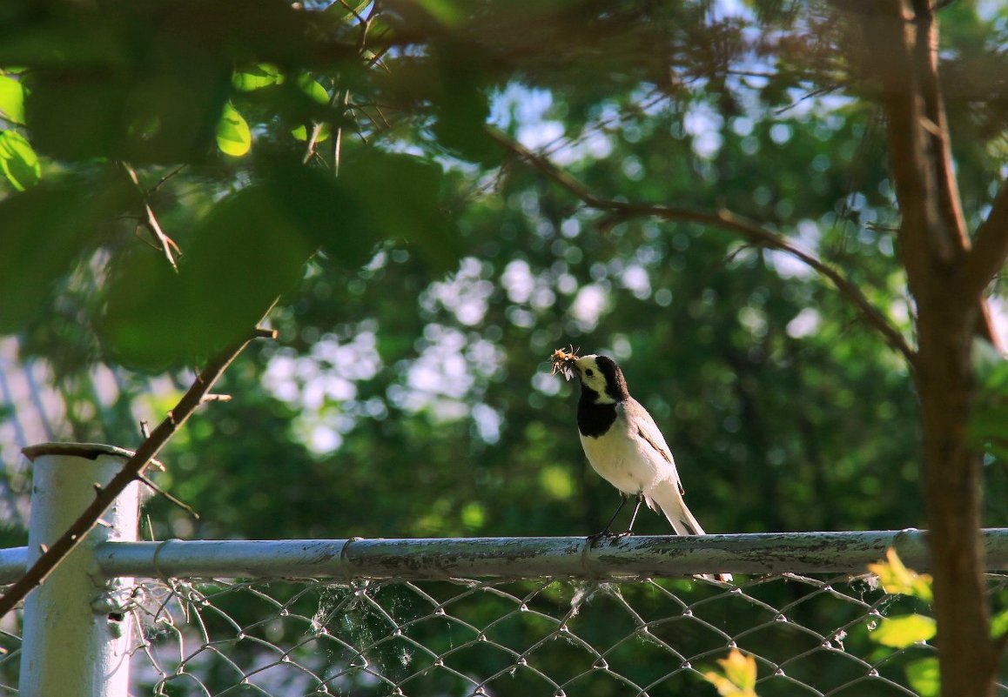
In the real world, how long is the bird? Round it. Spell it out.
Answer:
eighteen centimetres
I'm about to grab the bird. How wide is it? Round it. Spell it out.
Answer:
five centimetres
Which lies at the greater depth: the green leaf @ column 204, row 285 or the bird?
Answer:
the bird
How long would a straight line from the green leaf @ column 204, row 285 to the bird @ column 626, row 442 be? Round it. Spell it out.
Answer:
fifty-nine centimetres
